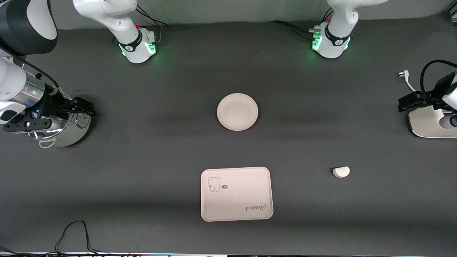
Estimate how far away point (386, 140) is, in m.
1.06
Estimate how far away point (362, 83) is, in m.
1.17
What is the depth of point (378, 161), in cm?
102.9
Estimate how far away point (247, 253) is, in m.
0.93
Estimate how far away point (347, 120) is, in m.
1.10
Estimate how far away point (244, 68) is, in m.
1.21
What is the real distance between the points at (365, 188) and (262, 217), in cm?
45.7
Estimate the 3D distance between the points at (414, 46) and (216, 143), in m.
1.16
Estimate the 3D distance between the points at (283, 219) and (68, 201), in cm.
93.8
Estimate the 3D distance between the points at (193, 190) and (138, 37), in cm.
79.2
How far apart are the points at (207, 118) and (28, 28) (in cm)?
76.5
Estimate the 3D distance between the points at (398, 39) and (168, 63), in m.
1.24
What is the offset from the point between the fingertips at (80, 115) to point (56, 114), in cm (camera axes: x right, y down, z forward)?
-4.7, 0.0, -3.4
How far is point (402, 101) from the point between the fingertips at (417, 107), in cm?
9.0
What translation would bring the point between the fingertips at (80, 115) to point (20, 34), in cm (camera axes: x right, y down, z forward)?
7.1, -13.6, -28.8
